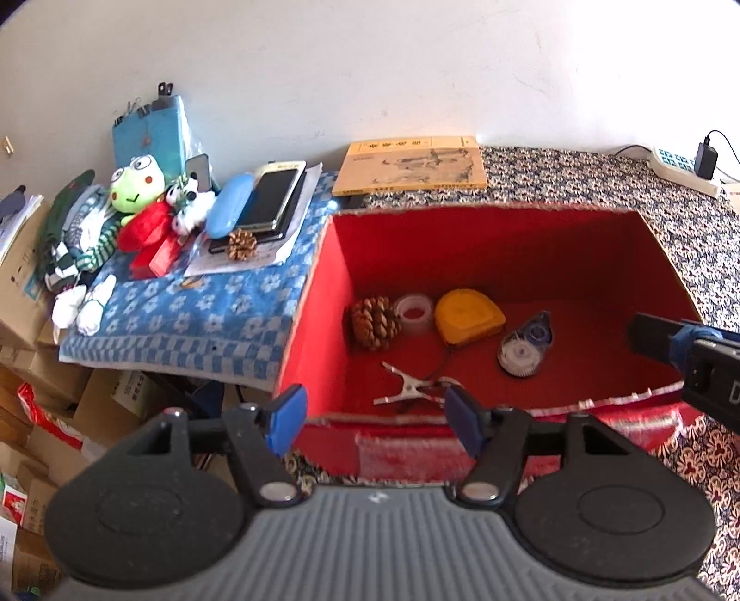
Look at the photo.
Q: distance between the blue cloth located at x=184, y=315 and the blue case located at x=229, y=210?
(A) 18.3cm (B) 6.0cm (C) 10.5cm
(A)
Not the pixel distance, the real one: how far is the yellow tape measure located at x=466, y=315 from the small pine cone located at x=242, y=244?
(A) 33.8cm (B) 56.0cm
(A)
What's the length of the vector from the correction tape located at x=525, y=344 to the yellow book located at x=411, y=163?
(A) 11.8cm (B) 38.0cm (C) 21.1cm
(B)
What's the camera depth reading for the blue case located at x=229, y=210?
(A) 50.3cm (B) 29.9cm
(A)
